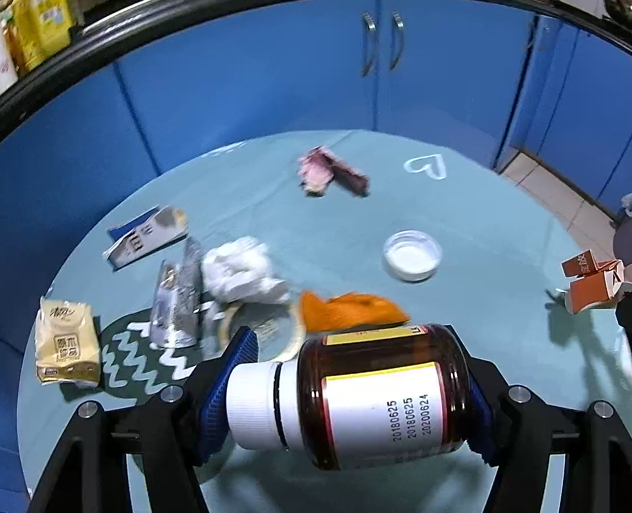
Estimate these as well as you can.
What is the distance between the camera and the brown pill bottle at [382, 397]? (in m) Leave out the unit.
0.072
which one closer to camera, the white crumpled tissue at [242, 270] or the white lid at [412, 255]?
white crumpled tissue
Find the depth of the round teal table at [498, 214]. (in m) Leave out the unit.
0.251
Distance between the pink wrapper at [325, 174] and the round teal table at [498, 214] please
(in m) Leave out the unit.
0.166
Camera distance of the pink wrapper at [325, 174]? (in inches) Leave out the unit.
11.2
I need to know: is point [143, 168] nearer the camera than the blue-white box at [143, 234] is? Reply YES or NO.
NO
